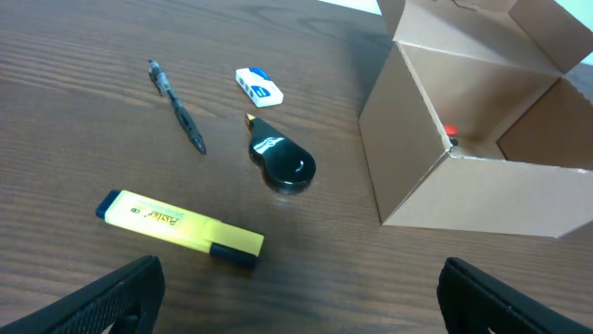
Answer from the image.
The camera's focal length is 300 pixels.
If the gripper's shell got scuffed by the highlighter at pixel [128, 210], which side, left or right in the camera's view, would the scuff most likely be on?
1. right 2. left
2
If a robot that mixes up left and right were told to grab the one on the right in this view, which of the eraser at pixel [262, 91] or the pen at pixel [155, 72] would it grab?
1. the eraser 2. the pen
2
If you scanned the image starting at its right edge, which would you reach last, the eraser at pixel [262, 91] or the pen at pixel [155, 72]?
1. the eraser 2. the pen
2
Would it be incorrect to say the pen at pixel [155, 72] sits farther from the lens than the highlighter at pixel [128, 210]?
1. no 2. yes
1
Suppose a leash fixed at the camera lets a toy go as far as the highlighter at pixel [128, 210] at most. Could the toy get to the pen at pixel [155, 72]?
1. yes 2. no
2
